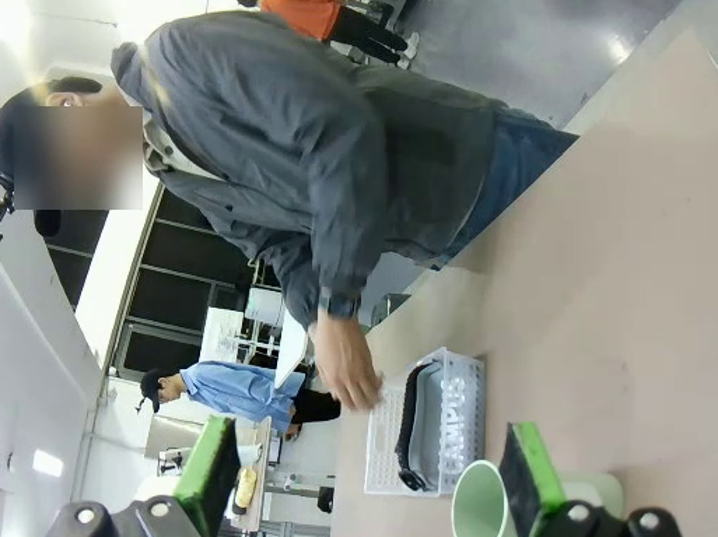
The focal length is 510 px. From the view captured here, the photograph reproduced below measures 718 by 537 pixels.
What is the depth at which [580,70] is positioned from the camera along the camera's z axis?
73.50 inches

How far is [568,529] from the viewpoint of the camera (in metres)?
0.09

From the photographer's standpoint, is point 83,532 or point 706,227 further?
point 706,227

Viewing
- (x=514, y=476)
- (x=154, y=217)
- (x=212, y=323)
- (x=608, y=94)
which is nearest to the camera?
(x=514, y=476)

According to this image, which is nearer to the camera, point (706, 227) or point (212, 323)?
point (706, 227)

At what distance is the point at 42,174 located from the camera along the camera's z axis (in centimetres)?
68.4

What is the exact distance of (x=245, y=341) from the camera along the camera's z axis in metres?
5.19

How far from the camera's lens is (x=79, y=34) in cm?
401.2

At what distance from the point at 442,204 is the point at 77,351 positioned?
488.8 centimetres

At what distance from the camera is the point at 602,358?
50.1 cm

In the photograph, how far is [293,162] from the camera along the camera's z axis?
754 millimetres

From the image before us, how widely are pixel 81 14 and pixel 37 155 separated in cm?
440.3

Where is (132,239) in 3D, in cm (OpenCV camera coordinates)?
(-269.5, -34.8, 562.6)

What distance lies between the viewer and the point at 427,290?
3.232 ft

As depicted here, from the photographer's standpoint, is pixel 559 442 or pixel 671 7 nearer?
pixel 559 442

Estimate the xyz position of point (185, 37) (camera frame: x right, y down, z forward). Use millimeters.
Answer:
(-260, -353, 683)

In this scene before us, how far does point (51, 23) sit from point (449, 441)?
5087 millimetres

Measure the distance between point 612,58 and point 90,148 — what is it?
1811mm

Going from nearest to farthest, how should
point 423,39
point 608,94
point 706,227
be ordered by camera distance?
point 706,227
point 608,94
point 423,39

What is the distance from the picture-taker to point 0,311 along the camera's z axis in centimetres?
267.5

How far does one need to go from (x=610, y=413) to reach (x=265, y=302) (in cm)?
484.7

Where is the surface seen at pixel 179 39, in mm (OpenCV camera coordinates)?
(-270, -350, 686)

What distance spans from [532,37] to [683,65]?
6.891ft
